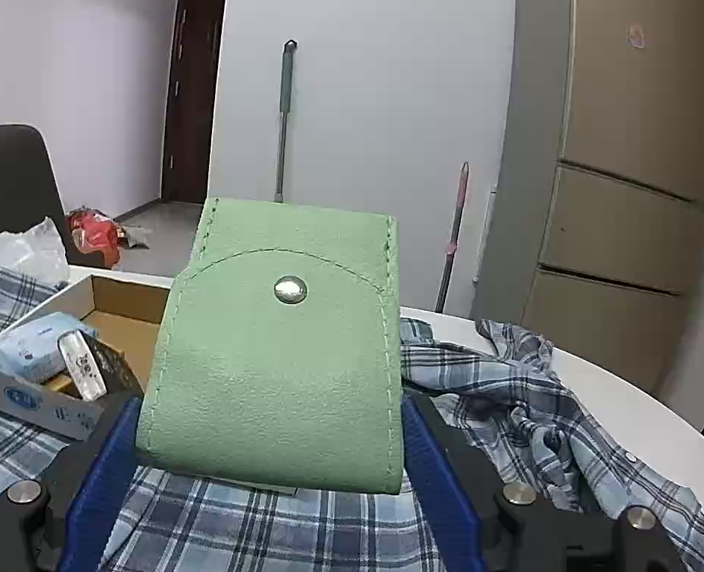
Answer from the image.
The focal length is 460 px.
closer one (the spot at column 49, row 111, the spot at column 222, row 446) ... the spot at column 222, row 446
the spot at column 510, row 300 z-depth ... 1.2 metres
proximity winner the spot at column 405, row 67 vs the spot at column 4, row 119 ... the spot at column 405, row 67
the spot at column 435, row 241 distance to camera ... 1.5 metres
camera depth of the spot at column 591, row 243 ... 1.0 metres
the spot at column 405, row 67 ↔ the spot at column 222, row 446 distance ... 1.5 metres
